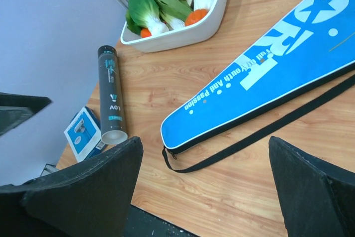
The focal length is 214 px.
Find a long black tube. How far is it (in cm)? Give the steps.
Location: (111, 92)
Endpoints: (100, 96), (122, 94)
Span in pixels = √((122 - 100)² + (96 - 94)²) = 22 px
Physical span ≈ 6.3 cm
Distance = focal length × physical span / span in pixels = 214 × 6.3 / 22 = 61.3 cm
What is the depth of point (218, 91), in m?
0.469
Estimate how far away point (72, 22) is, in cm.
76.7
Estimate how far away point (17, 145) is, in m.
0.673
